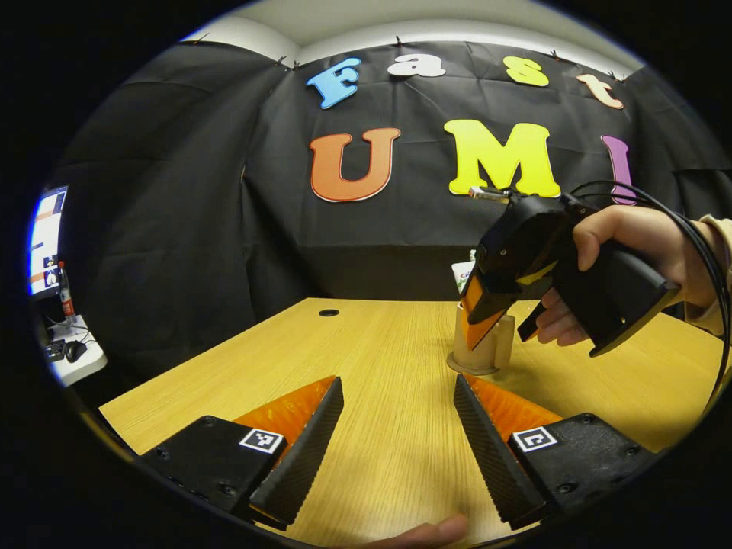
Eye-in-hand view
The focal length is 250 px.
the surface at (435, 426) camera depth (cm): 19.1
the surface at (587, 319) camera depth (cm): 12.8
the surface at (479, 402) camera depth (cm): 9.8
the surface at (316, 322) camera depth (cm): 53.0
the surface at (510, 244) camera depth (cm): 15.0
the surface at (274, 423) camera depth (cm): 8.8
